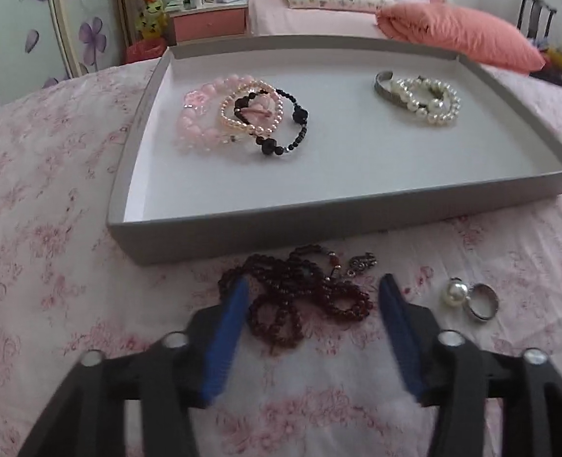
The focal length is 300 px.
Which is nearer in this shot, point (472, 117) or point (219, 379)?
point (219, 379)

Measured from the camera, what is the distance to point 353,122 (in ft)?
0.696

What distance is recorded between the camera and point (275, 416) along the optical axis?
10.5cm

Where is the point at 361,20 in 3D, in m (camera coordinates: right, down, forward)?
(0.391, -1.069, 1.232)

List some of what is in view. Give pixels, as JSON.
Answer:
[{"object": "pink bead bracelet", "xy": [197, 114]}, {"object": "light pearl bracelet", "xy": [251, 110]}, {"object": "pink flowered sheet", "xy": [45, 233]}, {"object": "black bead bracelet", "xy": [286, 129]}, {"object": "dark red bead necklace", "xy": [283, 284]}, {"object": "pearl ring", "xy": [457, 291]}]

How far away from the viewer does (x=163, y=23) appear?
1.462 meters

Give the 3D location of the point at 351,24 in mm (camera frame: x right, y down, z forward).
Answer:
(319, -984, 1181)

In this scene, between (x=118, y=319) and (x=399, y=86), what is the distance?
0.261 m

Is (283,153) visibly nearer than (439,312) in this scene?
No

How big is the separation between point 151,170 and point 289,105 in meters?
0.116

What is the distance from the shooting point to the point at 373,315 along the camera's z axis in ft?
0.427

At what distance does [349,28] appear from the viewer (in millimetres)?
1152

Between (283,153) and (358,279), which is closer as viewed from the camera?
(358,279)

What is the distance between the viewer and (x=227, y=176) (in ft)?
0.583

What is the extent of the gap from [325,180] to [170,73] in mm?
182

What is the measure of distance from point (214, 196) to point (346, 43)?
8.35 inches

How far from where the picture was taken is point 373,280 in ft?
0.461

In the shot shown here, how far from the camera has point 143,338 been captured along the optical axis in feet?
0.400
